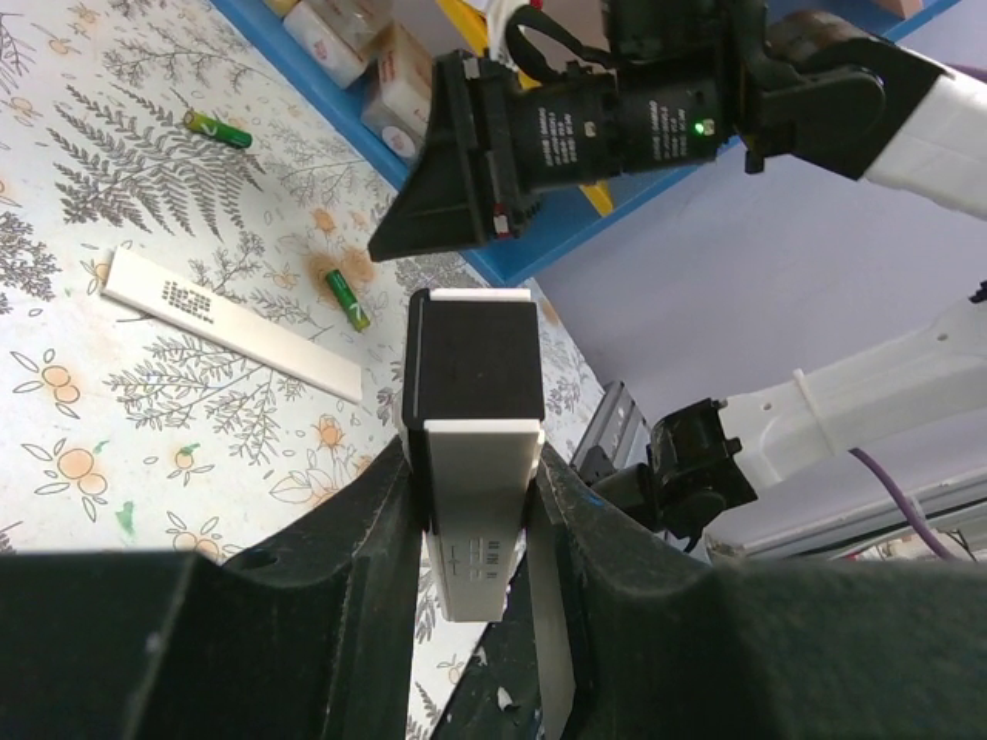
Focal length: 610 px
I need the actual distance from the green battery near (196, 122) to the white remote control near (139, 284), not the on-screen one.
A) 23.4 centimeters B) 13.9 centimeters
B) 13.9 centimeters
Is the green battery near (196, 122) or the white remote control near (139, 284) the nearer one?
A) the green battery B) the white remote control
B) the white remote control
